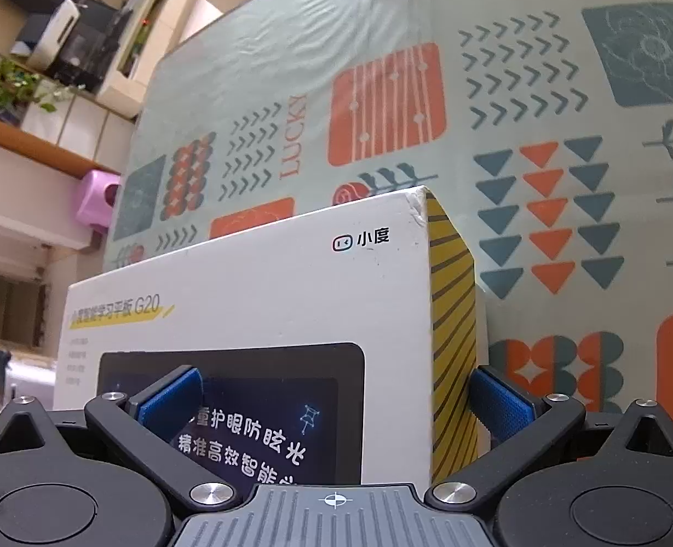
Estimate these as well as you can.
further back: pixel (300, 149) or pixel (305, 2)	pixel (305, 2)
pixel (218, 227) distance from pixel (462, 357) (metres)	0.300
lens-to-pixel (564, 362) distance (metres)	0.197
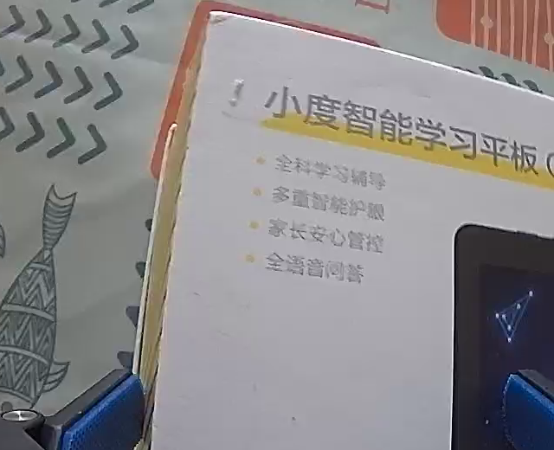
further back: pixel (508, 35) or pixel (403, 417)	pixel (508, 35)
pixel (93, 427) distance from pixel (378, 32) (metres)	0.279
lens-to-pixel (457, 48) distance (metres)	0.345
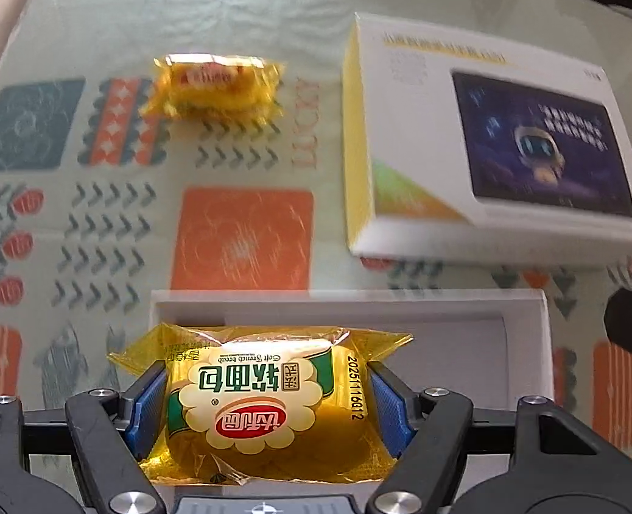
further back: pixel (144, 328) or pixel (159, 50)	pixel (159, 50)
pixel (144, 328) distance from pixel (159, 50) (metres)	0.258
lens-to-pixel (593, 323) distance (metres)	0.345
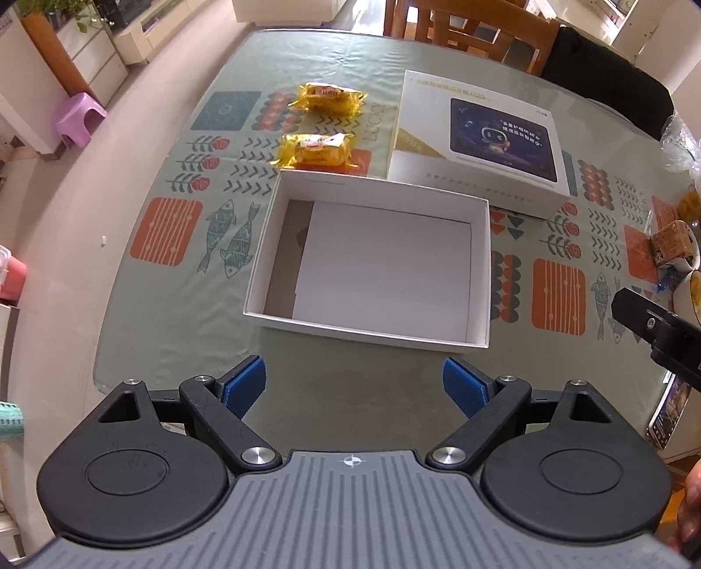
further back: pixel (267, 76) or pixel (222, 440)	pixel (267, 76)
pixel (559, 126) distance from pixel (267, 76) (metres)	0.567
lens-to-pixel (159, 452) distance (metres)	0.054
